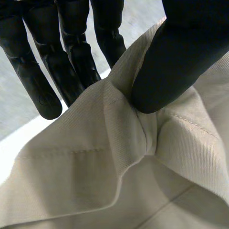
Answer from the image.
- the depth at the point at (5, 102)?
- ~503 millimeters
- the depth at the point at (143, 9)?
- ~738 millimeters
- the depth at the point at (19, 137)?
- ~497 millimeters
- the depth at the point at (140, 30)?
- ~743 millimeters
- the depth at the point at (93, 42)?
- ~633 millimeters
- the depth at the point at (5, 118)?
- ~509 millimeters
